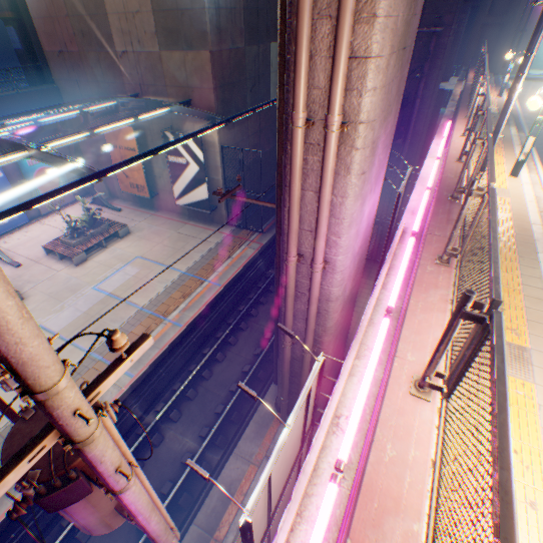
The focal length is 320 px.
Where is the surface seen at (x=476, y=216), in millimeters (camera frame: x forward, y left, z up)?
(4475, -2728, 722)

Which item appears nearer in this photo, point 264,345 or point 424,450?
point 424,450

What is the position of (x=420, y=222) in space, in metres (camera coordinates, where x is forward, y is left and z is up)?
(8.11, -3.62, 1.18)

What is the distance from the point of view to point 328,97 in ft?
14.9

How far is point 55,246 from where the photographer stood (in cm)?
1735

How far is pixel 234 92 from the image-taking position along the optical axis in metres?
17.4

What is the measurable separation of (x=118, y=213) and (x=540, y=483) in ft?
77.0

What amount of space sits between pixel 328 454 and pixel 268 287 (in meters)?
13.8

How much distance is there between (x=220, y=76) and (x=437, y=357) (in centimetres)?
1716

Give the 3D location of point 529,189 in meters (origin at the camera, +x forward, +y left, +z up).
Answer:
(9.73, -7.39, 2.33)

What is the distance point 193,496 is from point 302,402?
7541 mm

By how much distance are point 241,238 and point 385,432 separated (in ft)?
55.0

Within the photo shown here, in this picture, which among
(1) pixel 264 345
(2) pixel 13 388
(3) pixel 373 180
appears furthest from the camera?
(1) pixel 264 345

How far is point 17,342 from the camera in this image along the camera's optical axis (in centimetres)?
136

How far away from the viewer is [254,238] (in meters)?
19.2

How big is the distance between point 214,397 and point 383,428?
10342 millimetres

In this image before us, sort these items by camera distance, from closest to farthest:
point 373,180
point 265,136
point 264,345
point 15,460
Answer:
1. point 15,460
2. point 373,180
3. point 264,345
4. point 265,136

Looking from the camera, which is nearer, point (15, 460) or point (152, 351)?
point (15, 460)

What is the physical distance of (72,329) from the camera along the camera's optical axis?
13.3m

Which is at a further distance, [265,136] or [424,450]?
[265,136]

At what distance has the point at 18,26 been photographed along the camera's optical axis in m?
24.9

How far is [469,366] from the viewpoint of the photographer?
271 cm

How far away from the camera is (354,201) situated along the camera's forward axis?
5664mm
